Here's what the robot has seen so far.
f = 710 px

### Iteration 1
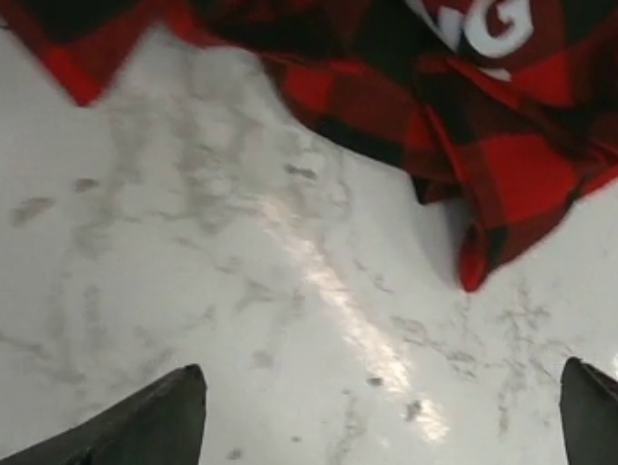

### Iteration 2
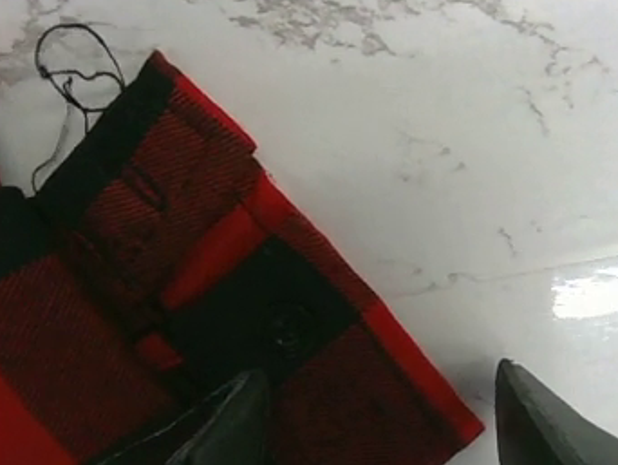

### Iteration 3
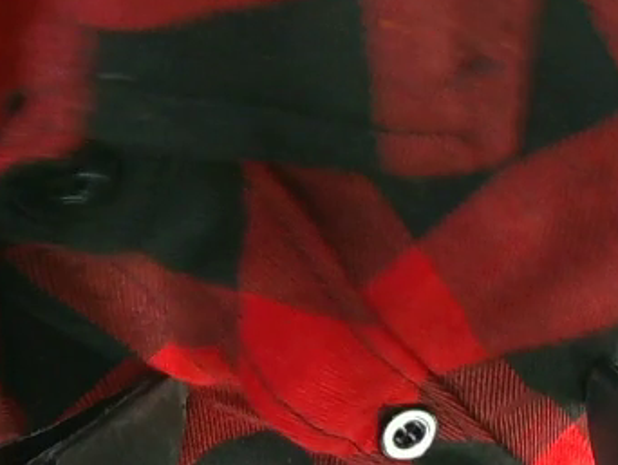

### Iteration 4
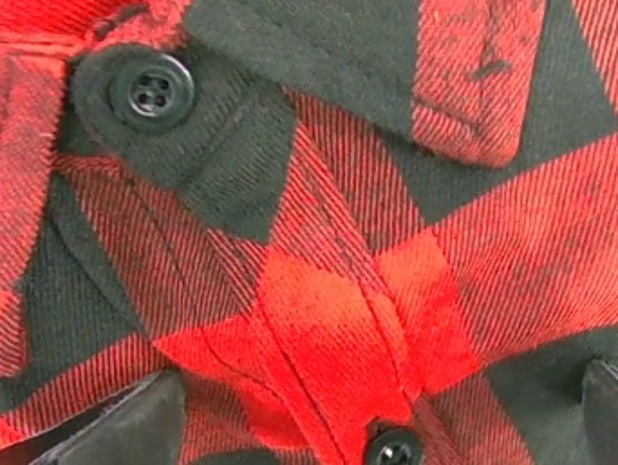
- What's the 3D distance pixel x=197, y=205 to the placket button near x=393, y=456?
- 6.5 cm.
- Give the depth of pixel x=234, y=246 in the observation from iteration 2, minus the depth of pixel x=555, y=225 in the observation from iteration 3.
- 2.1 cm.
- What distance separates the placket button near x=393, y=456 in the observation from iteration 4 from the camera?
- 14.6 cm.
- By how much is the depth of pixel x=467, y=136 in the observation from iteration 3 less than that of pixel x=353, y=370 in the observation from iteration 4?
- 2.4 cm.
